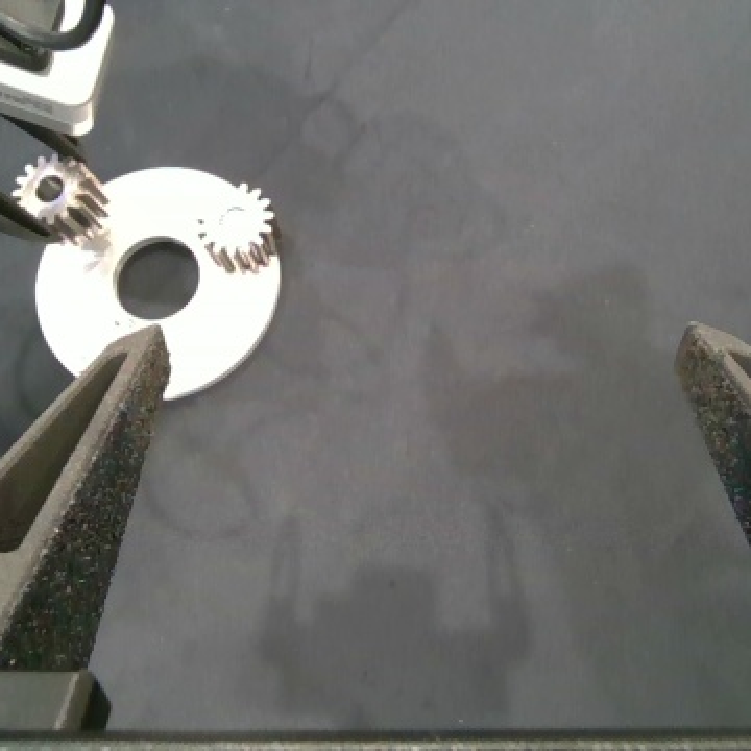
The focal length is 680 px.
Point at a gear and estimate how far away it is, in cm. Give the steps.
Position in the image: (61, 190)
Edge pixels: (44, 222), (89, 170)
Size in pixels = √((89 − 44)² + (222 − 170)²) = 69 px
Real size ≈ 3.5 cm
Distance = focal length × real size ÷ size in pixels = 680 × 3.5 ÷ 69 = 34.5 cm
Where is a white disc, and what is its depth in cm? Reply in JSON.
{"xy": [163, 197], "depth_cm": 39.4}
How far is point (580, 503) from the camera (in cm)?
34.4
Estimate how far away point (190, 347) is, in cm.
37.0
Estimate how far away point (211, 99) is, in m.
0.416
